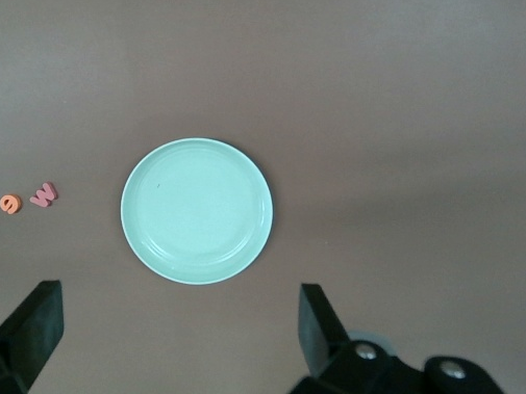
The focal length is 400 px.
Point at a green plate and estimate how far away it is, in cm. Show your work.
Location: (196, 210)
Edge pixels: (121, 211), (273, 211)
Size in pixels = 273 - 121 = 152 px
Physical size ~ 20.0 cm
Depth = focal length * physical size / size in pixels = 400 * 20.0 / 152 = 52.6 cm
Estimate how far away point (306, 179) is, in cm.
53.9
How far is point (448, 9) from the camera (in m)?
0.503
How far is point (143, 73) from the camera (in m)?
0.528
